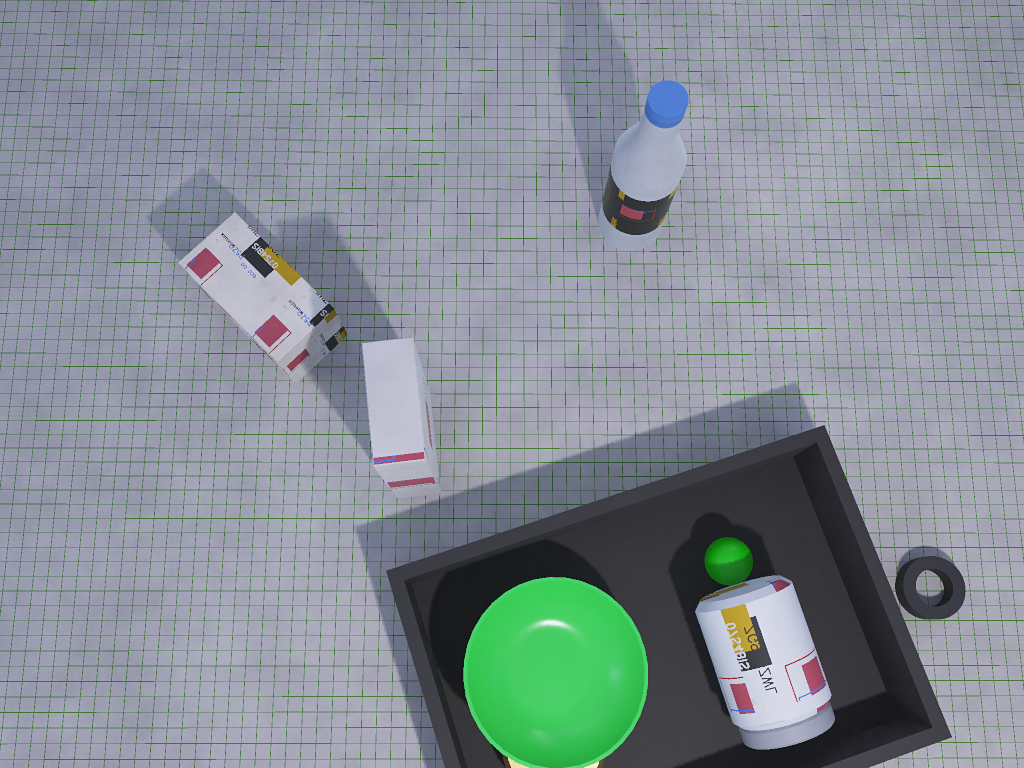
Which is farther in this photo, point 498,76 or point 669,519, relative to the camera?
point 498,76

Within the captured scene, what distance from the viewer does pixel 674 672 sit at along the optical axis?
2.877 feet

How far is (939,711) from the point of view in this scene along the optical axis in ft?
2.633

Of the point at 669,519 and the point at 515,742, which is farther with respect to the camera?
the point at 669,519

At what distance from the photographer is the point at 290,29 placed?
3.345ft

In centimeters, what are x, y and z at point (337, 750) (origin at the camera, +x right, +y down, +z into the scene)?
(-14.6, 30.7, 86.2)

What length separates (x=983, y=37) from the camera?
1025 mm

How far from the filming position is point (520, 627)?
0.840m

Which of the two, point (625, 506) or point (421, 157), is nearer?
point (625, 506)

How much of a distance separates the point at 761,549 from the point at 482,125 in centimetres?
47.6

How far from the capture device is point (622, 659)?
833 millimetres

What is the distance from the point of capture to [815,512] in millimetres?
909

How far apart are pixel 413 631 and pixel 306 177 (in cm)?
44.4

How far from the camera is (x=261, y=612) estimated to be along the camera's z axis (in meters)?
0.888

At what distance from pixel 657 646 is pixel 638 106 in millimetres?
511

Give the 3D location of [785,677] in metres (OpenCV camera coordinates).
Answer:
(0.207, 0.222, 0.779)

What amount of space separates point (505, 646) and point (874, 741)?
30.3 cm
